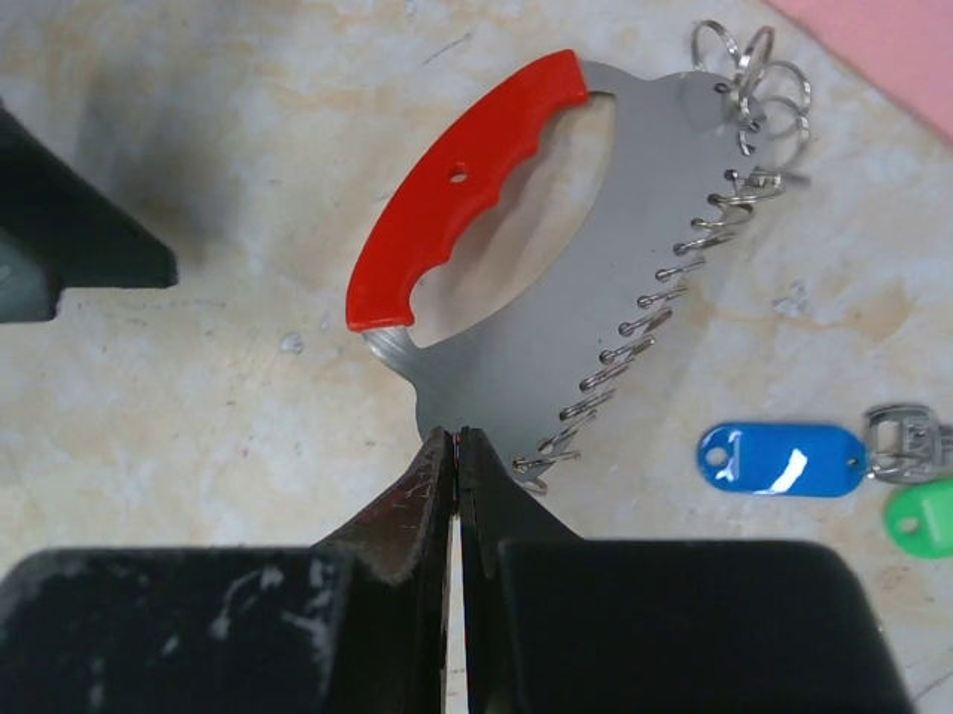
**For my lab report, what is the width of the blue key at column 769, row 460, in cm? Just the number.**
2.2

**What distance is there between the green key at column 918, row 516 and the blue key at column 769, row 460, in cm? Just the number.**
4.4

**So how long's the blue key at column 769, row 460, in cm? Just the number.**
4.9

